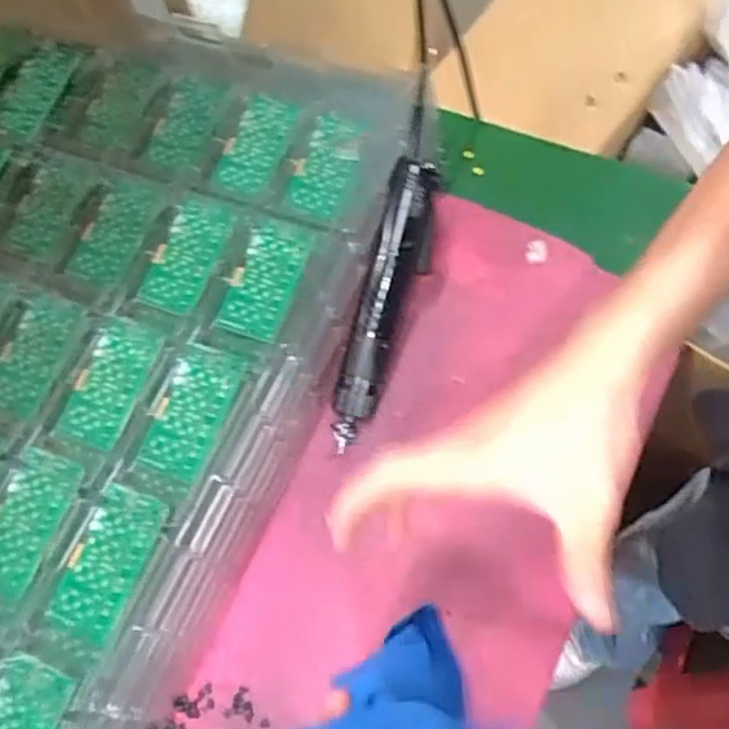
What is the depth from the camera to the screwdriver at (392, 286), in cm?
57.5
